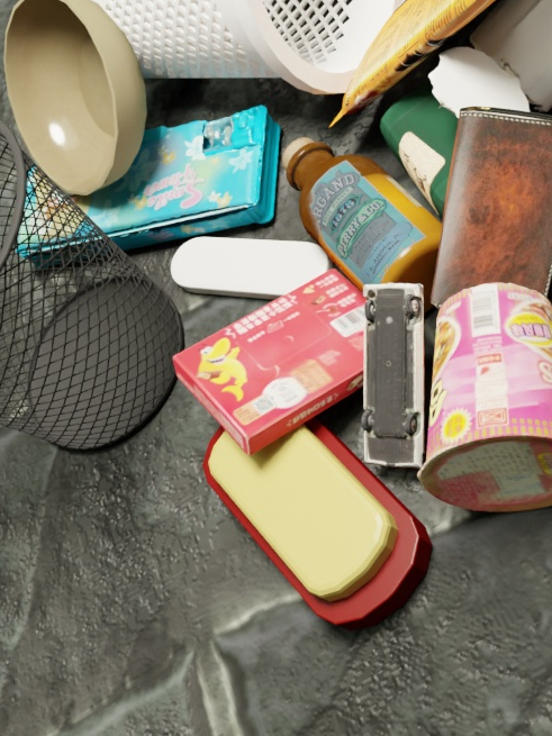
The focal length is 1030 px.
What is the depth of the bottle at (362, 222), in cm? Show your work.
Opposite edges: (283, 150), (432, 283)
True span parallel to the image plane ≈ 13.6 cm
Apparent span = √((432 − 283)² + (283 − 150)²) = 200 px
Distance = focal length × true span ÷ apparent span = 1030 × 13.6 ÷ 200 = 70.0 cm
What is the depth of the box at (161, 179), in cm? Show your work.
Opposite edges: (25, 210), (277, 162)
True span parallel to the image plane ≈ 20.5 cm
Apparent span = √((277 − 25)² + (210 − 162)²) = 257 px
Distance = focal length × true span ÷ apparent span = 1030 × 20.5 ÷ 257 = 82.2 cm
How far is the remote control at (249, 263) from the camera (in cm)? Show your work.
Opposite edges: (170, 260), (328, 269)
True span parallel to the image plane ≈ 11.7 cm
Apparent span = √((328 − 170)² + (269 − 260)²) = 158 px
Distance = focal length × true span ÷ apparent span = 1030 × 11.7 ÷ 158 = 76.3 cm
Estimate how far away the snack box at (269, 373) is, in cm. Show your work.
Opposite edges: (197, 399), (365, 297)
True span parallel to the image plane ≈ 12.8 cm
Apparent span = √((365 − 197)² + (399 − 297)²) = 197 px
Distance = focal length × true span ÷ apparent span = 1030 × 12.8 ÷ 197 = 66.9 cm
